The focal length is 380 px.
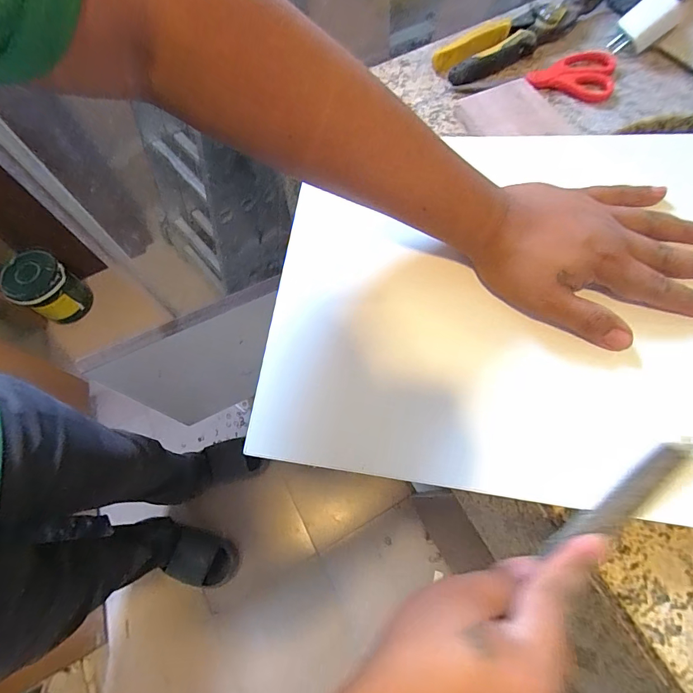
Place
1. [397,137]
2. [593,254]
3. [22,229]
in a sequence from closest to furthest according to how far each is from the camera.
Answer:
[397,137] < [593,254] < [22,229]

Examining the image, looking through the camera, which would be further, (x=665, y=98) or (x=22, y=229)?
(x=22, y=229)

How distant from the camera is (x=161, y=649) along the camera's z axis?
102.5 cm

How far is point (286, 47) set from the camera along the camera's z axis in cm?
19.3

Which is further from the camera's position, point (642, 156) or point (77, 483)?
point (77, 483)

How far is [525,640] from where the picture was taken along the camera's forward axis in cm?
19.6

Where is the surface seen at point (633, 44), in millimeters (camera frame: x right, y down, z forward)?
(327, -345, 436)

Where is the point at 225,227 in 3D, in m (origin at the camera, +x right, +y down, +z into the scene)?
(-0.343, -0.338, 1.063)

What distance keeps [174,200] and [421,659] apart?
4.530ft

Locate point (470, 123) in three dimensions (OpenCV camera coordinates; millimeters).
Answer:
(129, -232, 394)

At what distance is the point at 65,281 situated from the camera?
1.24m

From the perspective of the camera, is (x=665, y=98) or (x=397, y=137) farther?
(x=665, y=98)

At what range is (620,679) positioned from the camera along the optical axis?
317mm

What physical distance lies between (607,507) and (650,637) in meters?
0.08

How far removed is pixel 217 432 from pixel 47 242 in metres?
0.85

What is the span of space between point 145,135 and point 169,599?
1273 millimetres

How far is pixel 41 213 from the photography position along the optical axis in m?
1.14

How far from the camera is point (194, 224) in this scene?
1.29 m

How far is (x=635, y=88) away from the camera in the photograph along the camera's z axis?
1.369ft

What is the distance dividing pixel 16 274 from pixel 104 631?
1.05 metres

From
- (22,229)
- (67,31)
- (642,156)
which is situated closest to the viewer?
(67,31)

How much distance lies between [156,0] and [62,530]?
1.972 ft

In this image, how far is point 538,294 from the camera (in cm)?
26.9
